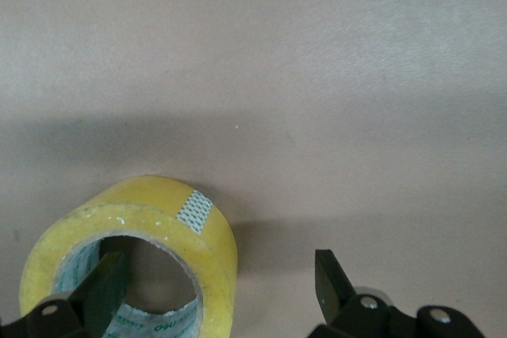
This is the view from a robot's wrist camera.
Q1. how do i move the hand so it points straight at the tape, left/right and up/down
A1. Left by 1.1 inches / up by 1.0 inches

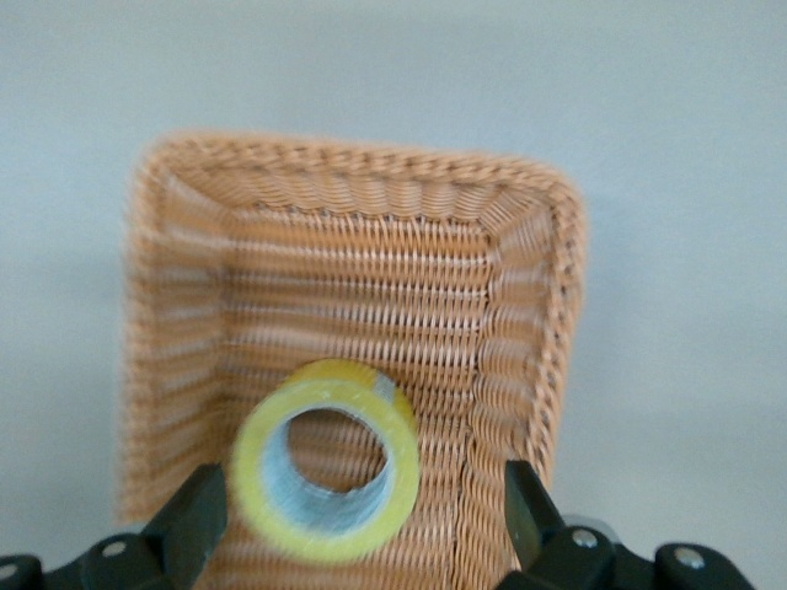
Q2. how do i move the hand so it points straight at the tape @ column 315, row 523, left/right and up/down
A2. Left by 1.5 inches / down by 3.6 inches

